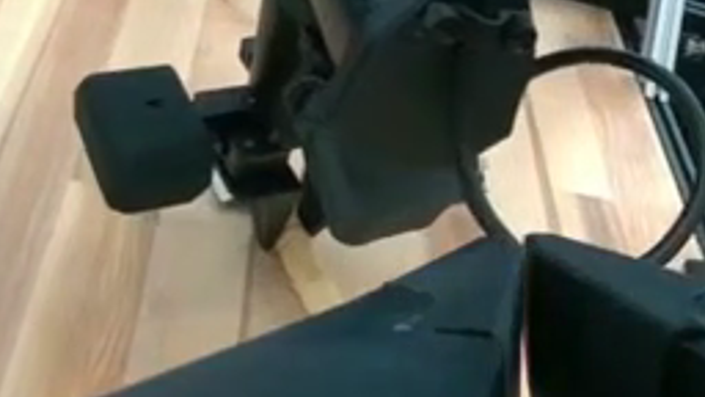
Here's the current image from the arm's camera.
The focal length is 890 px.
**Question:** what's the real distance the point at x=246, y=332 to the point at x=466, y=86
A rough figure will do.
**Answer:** 0.18 m.

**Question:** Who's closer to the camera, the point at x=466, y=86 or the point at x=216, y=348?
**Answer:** The point at x=466, y=86.

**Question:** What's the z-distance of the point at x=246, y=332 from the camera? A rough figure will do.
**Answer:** 0.41 m.

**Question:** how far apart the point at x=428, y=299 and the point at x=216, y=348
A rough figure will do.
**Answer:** 0.33 m.

